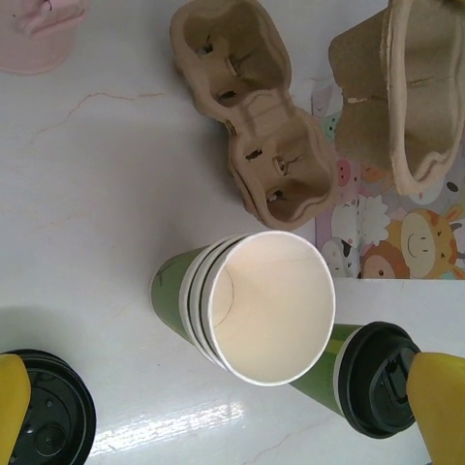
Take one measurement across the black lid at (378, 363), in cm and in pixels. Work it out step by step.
True size ≈ 8.6 cm
Opposite edges: (374, 437), (381, 322)
Size in pixels = √((381 − 374)² + (437 − 322)²) = 115 px
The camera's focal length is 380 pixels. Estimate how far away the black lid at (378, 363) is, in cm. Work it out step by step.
Depth = focal length × true size / size in pixels = 380 × 8.6 / 115 = 28.4 cm
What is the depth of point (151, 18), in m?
0.351
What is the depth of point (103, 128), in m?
0.322
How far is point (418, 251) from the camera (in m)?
0.308
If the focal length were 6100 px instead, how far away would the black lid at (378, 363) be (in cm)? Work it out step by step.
Depth = focal length × true size / size in pixels = 6100 × 8.6 / 115 = 456.2 cm
